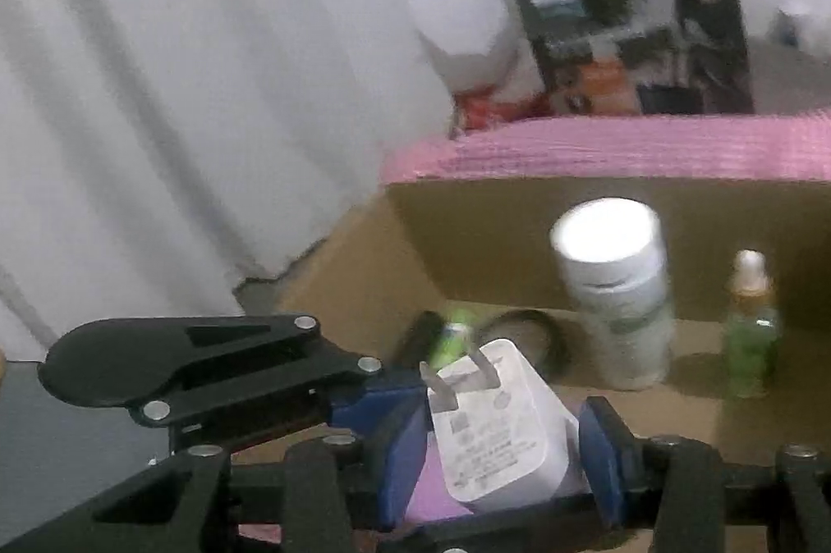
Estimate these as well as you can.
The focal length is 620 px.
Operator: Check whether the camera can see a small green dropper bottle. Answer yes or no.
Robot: yes
